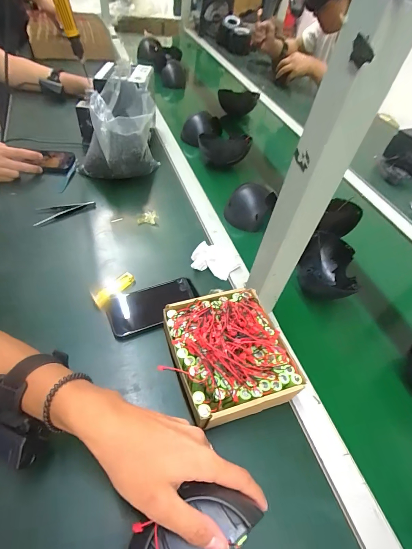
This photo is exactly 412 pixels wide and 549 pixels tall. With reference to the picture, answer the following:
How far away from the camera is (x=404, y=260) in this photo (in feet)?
2.306

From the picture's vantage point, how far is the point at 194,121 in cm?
87.2

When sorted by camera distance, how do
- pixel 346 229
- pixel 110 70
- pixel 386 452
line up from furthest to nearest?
pixel 110 70
pixel 346 229
pixel 386 452

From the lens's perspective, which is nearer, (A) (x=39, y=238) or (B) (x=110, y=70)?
(A) (x=39, y=238)

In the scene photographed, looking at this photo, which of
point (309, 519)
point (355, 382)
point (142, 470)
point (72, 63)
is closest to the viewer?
point (142, 470)

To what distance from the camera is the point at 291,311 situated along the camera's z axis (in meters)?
0.569

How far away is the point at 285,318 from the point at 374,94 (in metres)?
0.390

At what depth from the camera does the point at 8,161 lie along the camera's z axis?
636mm

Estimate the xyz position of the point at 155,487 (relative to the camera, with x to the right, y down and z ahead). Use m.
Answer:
(-0.040, 0.166, 0.223)

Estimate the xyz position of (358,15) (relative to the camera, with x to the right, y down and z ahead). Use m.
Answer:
(0.111, -0.189, 0.239)

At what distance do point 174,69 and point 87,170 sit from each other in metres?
0.742

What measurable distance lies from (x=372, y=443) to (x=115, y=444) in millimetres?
434

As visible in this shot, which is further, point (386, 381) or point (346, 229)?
point (346, 229)

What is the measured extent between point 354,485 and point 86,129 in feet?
3.014

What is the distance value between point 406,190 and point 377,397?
2.084ft

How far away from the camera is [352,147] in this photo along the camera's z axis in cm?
30.4

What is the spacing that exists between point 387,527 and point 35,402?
0.403 meters

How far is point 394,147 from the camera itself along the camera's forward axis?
95.3 cm

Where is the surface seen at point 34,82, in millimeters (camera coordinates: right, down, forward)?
(-564, -627, 997)

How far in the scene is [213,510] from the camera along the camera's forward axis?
0.819 ft

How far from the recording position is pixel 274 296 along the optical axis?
1.526 feet

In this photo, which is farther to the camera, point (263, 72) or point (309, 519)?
point (263, 72)

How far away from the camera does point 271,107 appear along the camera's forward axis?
4.109ft
